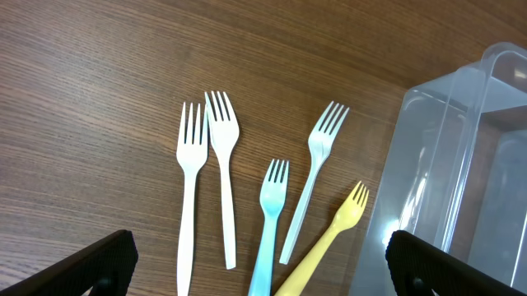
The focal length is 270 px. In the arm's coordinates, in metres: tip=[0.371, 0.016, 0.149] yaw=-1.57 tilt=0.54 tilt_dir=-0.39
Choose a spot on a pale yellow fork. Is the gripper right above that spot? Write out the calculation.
Pale yellow fork: pixel (348, 215)
Spot straight below the gripper: (224, 191)
Error right in the image ≈ 0.126 m
Error up in the image ≈ -0.026 m
Image right, in the arm's axes = (cos(yaw), sin(yaw)) = (cos(-1.57), sin(-1.57)) = (0.001, -1.000)
Image up, in the arm's axes = (-sin(yaw), cos(yaw)) = (1.000, 0.001)
Move = error right × image right + error up × image up = 0.126 × (0.001, -1.000) + (-0.026) × (1.000, 0.001) = (-0.026, -0.126) m
Target = tip + move = (0.371, 0.016) + (-0.026, -0.126) = (0.345, -0.110) m
Distance to move = √((-0.026)² + (-0.126)²) = 0.129 m
Lined up (within 0.02 m)? 0.129 ≥ 0.02, so no
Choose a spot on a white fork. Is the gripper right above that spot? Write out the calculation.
White fork: pixel (193, 145)
Spot straight below the gripper: (224, 191)
Error right in the image ≈ -0.029 m
Error up in the image ≈ 0.042 m
Image right, in the arm's axes = (cos(yaw), sin(yaw)) = (cos(-1.57), sin(-1.57)) = (0.001, -1.000)
Image up, in the arm's axes = (-sin(yaw), cos(yaw)) = (1.000, 0.001)
Move = error right × image right + error up × image up = -0.029 × (0.001, -1.000) + 0.042 × (1.000, 0.001) = (0.042, 0.029) m
Target = tip + move = (0.371, 0.016) + (0.042, 0.029) = (0.413, 0.045) m
Distance to move = √(0.042² + 0.029²) = 0.051 m
Lined up (within 0.02 m)? 0.051 ≥ 0.02, so no
